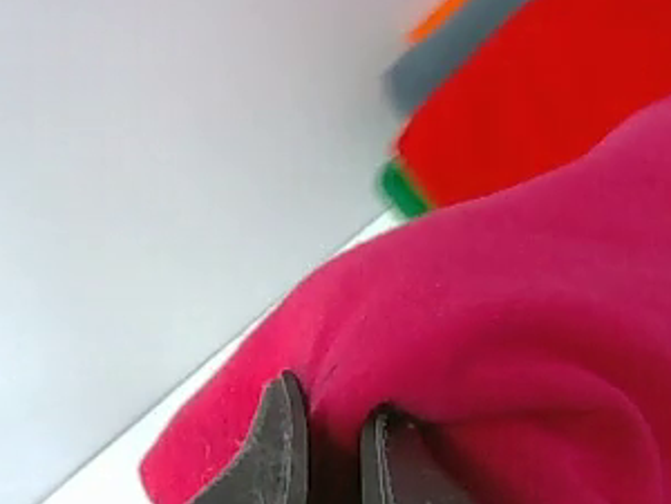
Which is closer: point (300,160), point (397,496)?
Point (397,496)
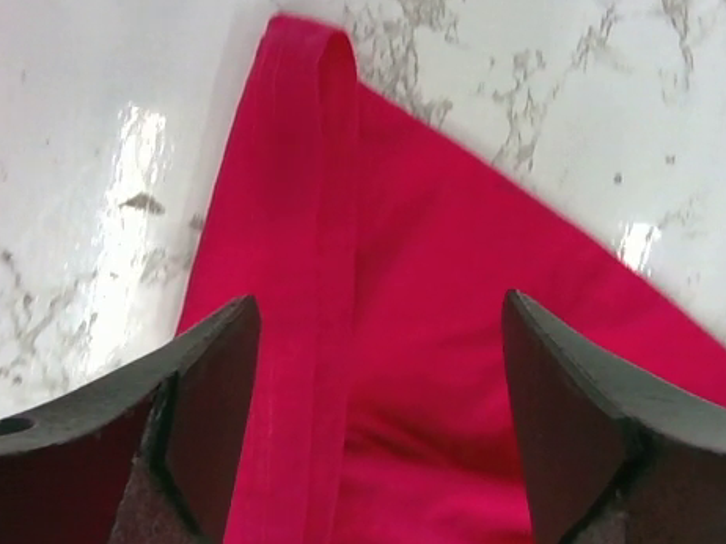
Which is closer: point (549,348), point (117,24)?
Point (549,348)
